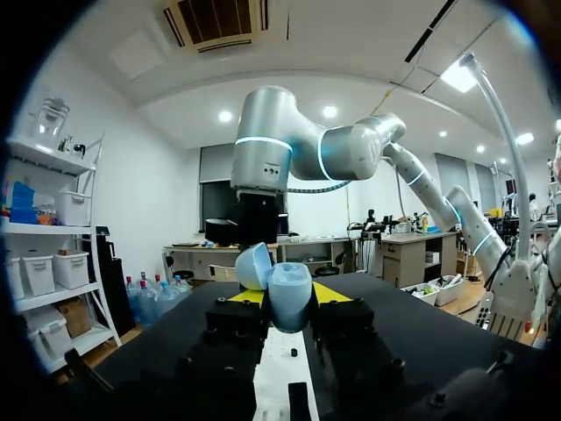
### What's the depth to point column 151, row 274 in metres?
That's 1.82 meters.

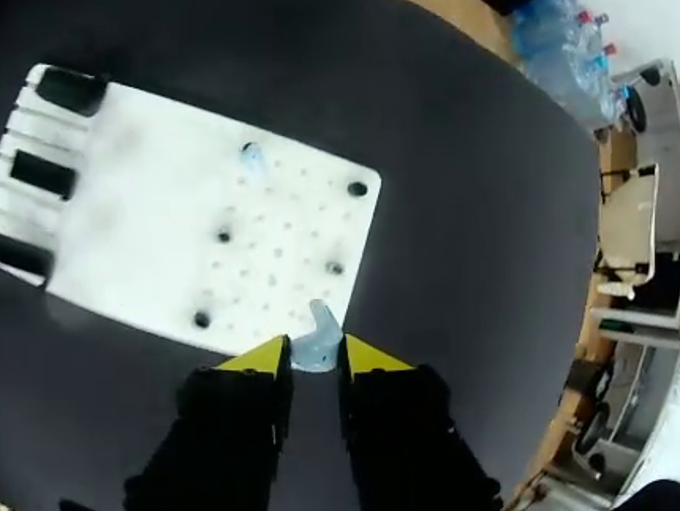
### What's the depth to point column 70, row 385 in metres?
That's 0.18 meters.

